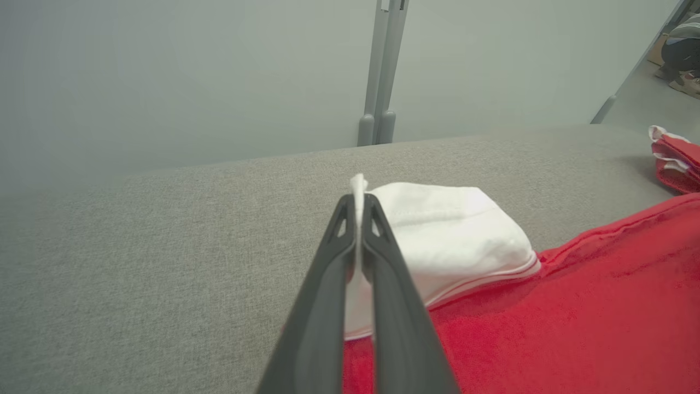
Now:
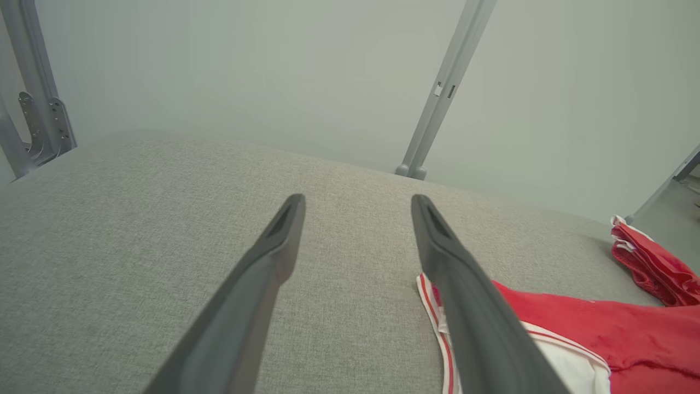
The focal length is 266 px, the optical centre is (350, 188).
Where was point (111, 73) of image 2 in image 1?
out of view
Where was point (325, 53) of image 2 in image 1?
out of view
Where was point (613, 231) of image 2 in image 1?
[654, 147]
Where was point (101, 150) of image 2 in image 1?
out of view
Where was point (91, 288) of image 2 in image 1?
out of view
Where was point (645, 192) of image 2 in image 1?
[626, 67]
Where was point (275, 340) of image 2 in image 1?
out of view
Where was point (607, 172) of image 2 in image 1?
[590, 56]
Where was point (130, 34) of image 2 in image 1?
out of view
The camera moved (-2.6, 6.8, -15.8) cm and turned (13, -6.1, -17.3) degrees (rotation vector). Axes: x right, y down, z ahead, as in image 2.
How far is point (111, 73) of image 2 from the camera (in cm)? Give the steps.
Match in image 1: out of view, so can't triangulate
Estimated depth ≈ 60.1 cm
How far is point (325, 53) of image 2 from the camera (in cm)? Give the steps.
Match in image 1: out of view, so can't triangulate
Estimated depth ≈ 62.9 cm
